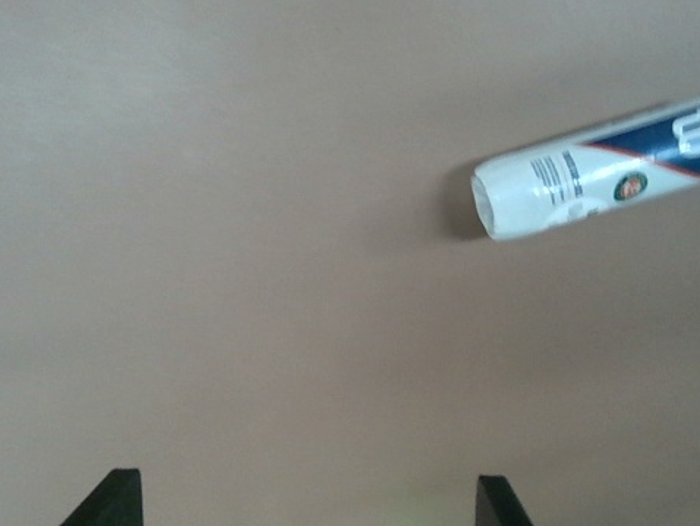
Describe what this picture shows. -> A white and blue cylindrical container lies on a plain greyish-brown surface, partly out of frame at the right, with two dark gripper tips at the bottom edge.
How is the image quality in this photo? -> The photo is rather dim and slightly soft, with muted colours.
Find the real distance, not the image one, between point (30, 232) and the white-and-blue ball can at (607, 167). [m] Return JSON. -> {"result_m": 0.526}
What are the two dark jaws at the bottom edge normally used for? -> Gripping and picking up objects
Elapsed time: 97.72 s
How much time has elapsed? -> 97.72 s
